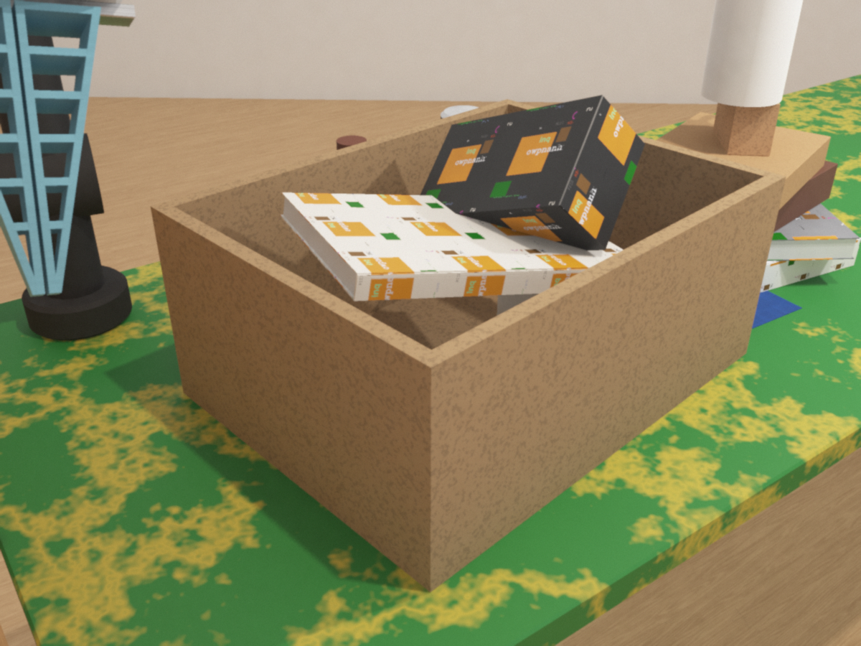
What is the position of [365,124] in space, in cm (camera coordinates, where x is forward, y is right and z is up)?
(400.2, -30.3, 92.5)

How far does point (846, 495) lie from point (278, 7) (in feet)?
11.085

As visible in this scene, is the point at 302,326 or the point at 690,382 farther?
the point at 690,382

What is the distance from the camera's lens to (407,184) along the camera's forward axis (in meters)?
0.805

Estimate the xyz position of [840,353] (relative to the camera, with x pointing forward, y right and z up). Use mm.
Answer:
(782, 373, -28)

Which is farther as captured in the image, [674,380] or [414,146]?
[414,146]

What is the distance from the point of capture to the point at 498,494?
1.824 feet

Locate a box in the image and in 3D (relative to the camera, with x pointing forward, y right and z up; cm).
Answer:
(541,171), at (64.0, 8.3, 11.3)

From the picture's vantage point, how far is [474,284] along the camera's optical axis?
58.2 centimetres

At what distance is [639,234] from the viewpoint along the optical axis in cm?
80.4

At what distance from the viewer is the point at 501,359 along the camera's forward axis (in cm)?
49.9

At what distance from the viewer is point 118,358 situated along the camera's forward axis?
0.772 metres

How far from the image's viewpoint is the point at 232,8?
162.75 inches

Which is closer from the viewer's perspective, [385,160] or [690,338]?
[690,338]

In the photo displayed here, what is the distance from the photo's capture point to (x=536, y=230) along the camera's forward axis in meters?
0.659

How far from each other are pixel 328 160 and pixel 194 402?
232 millimetres

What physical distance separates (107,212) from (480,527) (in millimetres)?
2888

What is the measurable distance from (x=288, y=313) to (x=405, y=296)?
0.076 meters
